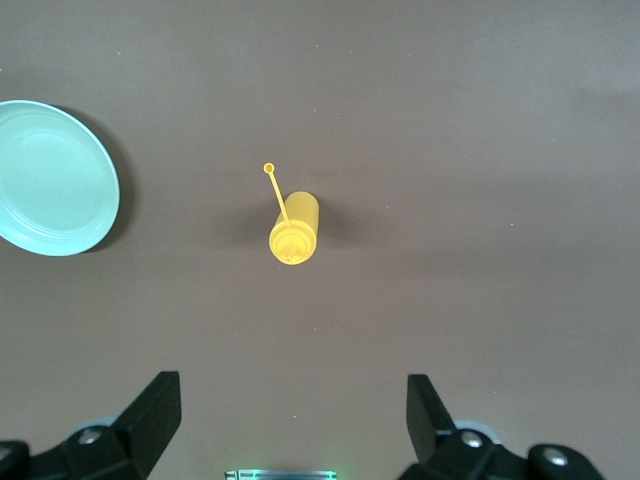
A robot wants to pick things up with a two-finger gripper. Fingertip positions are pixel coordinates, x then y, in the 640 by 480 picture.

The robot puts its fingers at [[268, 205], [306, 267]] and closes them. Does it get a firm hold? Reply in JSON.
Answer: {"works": true}

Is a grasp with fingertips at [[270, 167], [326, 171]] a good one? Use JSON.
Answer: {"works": false, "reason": "off_balance"}

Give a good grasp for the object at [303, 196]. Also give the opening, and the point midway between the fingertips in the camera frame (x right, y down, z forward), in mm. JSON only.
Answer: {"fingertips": [[268, 228], [322, 232]], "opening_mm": 56, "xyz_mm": [-28, -12, 401]}

